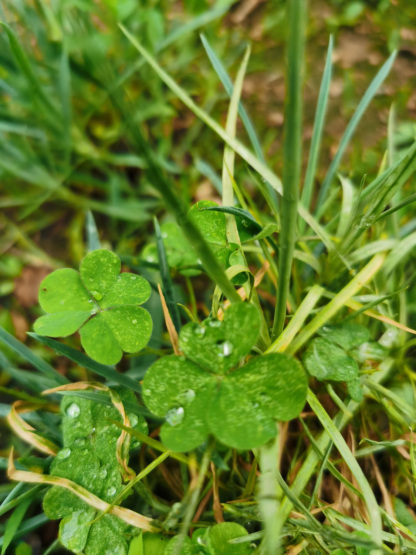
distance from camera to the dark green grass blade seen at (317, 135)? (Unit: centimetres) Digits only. 10.5
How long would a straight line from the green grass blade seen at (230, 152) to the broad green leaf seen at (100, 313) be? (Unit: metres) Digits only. 0.048
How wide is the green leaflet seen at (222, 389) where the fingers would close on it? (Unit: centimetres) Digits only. 2.9
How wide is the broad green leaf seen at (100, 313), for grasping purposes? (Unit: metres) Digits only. 0.026
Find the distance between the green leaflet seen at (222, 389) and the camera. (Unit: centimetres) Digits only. 7.7
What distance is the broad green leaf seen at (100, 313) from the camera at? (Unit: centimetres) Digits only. 9.2
